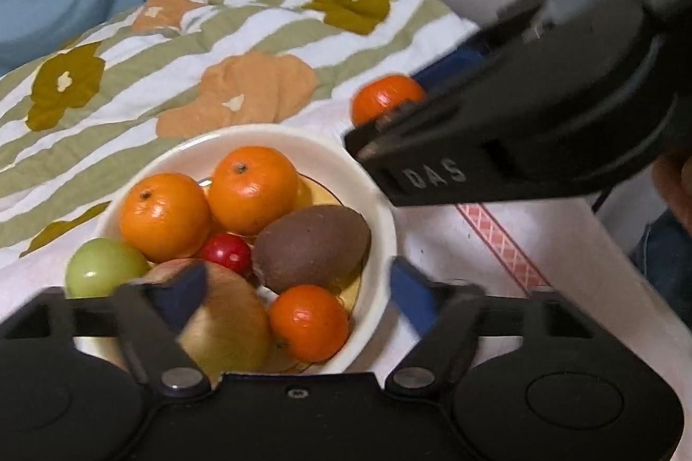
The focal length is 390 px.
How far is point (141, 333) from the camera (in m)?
0.077
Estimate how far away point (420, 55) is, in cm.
57.5
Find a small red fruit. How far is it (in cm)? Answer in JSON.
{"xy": [226, 251], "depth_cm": 21.6}
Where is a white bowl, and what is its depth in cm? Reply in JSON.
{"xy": [317, 158], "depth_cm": 26.0}
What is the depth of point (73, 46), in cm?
89.9
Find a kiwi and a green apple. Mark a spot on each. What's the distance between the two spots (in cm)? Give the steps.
Kiwi: pixel (317, 243), depth ≈ 20.1 cm
Green apple: pixel (100, 265), depth ≈ 18.8 cm
Gap in the image plane ≈ 11.7 cm
Depth gap = 20.1 − 18.8 = 1.3 cm
Straight-line distance = √(gap in the image plane² + depth gap²) = √(11.7² + 1.3²) = 11.8 cm
